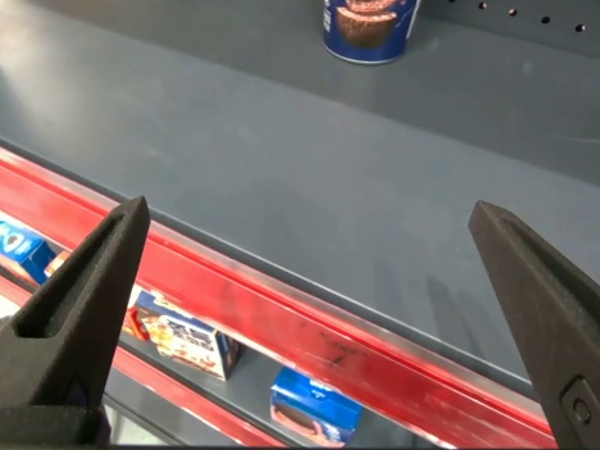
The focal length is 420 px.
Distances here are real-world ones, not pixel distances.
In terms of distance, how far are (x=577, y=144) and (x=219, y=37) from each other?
0.28 metres

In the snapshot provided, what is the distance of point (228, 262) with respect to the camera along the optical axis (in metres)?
0.23

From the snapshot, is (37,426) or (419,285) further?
(419,285)

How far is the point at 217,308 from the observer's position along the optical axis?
0.24 meters

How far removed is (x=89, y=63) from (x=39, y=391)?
0.32m

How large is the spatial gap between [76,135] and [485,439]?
0.29 meters

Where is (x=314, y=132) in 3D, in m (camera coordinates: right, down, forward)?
(0.010, -0.063, 0.289)

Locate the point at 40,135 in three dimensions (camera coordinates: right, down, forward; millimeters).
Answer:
(-173, -60, 272)

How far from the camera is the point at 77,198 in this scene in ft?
0.82

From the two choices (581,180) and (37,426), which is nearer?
(37,426)

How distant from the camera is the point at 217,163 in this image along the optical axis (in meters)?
0.27

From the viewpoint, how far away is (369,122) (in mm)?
299

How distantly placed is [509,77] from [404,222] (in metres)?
0.18

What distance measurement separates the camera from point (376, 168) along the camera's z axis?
0.27 m

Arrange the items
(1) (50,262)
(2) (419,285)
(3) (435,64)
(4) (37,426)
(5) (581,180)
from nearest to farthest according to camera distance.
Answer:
(4) (37,426) → (2) (419,285) → (5) (581,180) → (3) (435,64) → (1) (50,262)

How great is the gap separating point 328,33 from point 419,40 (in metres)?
0.09

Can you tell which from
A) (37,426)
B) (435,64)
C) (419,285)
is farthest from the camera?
(435,64)

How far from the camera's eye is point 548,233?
25.1 cm

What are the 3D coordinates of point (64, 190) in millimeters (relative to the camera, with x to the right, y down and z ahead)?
(-144, -21, 252)

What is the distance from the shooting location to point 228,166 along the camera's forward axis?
267 mm

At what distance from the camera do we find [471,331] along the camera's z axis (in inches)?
8.38

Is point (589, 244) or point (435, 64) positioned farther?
point (435, 64)

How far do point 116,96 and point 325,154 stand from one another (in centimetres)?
15.7
